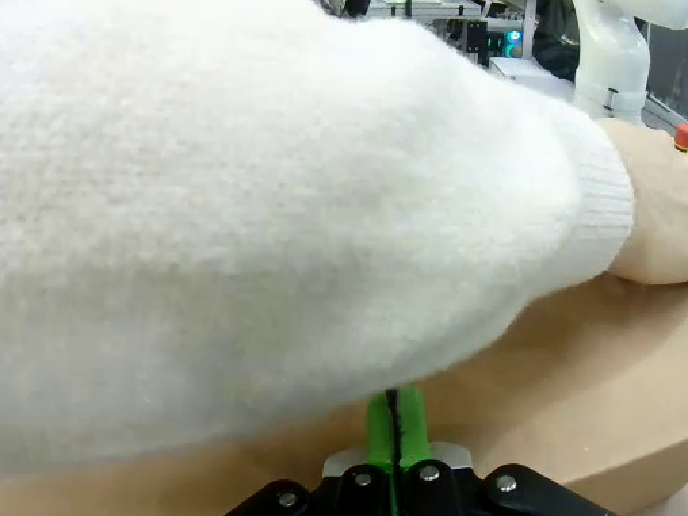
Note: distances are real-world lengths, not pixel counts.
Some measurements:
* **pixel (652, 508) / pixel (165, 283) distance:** 11.2 inches
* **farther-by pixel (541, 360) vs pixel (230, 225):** 4.2 inches
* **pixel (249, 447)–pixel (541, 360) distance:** 4.5 inches
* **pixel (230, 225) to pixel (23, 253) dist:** 1.2 inches
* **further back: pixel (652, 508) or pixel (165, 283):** pixel (652, 508)
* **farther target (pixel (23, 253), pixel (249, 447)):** pixel (249, 447)
